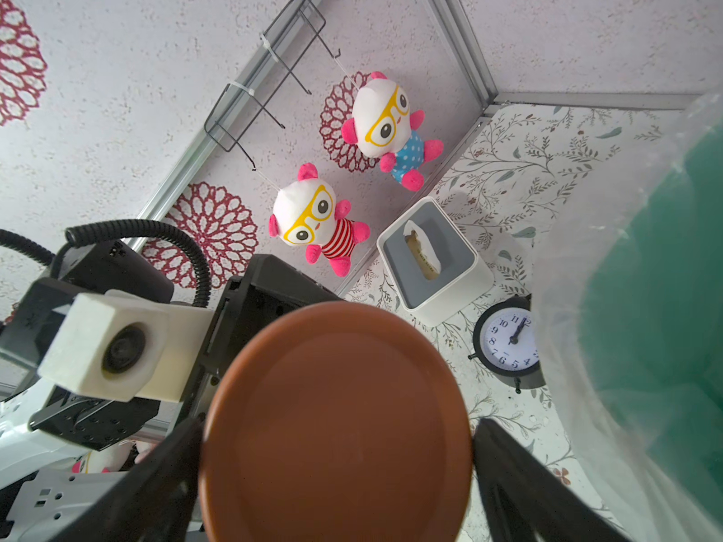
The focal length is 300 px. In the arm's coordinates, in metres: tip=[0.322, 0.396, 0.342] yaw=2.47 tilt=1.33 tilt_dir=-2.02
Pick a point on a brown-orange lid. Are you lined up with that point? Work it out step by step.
Brown-orange lid: at (336, 422)
Going straight down, the gripper lands at: (341, 438)
Error right in the image ≈ 0.010 m
Error up in the image ≈ -0.001 m
Image right, in the arm's axes = (cos(yaw), sin(yaw)) = (cos(2.47), sin(2.47)) = (-0.783, 0.622)
Image up, in the arm's axes = (-sin(yaw), cos(yaw)) = (-0.622, -0.783)
Move = error right · image right + error up · image up = 0.010 · (-0.783, 0.622) + (-0.001) · (-0.622, -0.783) = (-0.007, 0.007) m
Goal = tip + move = (0.322, 0.396) + (-0.007, 0.007) = (0.315, 0.403) m
Length of the move = √((-0.007)² + 0.007²) = 0.010 m
Lined up (within 0.02 m)? 0.010 < 0.02, so yes
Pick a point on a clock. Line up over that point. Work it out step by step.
Clock: at (512, 340)
Going straight down, the gripper lands at: (341, 438)
Error right in the image ≈ 0.011 m
Error up in the image ≈ 0.161 m
Image right, in the arm's axes = (cos(yaw), sin(yaw)) = (cos(2.47), sin(2.47)) = (-0.783, 0.622)
Image up, in the arm's axes = (-sin(yaw), cos(yaw)) = (-0.622, -0.783)
Move = error right · image right + error up · image up = 0.011 · (-0.783, 0.622) + 0.161 · (-0.622, -0.783) = (-0.109, -0.119) m
Goal = tip + move = (0.322, 0.396) + (-0.109, -0.119) = (0.213, 0.277) m
Length of the move = √((-0.109)² + (-0.119)²) = 0.161 m
Lined up to begin with (within 0.02 m)? 0.161 ≥ 0.02, so no
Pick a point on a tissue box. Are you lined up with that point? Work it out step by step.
Tissue box: at (434, 262)
Going straight down, the gripper lands at: (341, 438)
Error right in the image ≈ -0.041 m, after correcting for the viewing angle (in raw pixels, the point is right of the landing spot)
Error up in the image ≈ 0.293 m
Image right, in the arm's axes = (cos(yaw), sin(yaw)) = (cos(2.47), sin(2.47)) = (-0.783, 0.622)
Image up, in the arm's axes = (-sin(yaw), cos(yaw)) = (-0.622, -0.783)
Move = error right · image right + error up · image up = -0.041 · (-0.783, 0.622) + 0.293 · (-0.622, -0.783) = (-0.150, -0.255) m
Goal = tip + move = (0.322, 0.396) + (-0.150, -0.255) = (0.172, 0.141) m
Length of the move = √((-0.150)² + (-0.255)²) = 0.296 m
Lined up (within 0.02 m)? 0.296 ≥ 0.02, so no
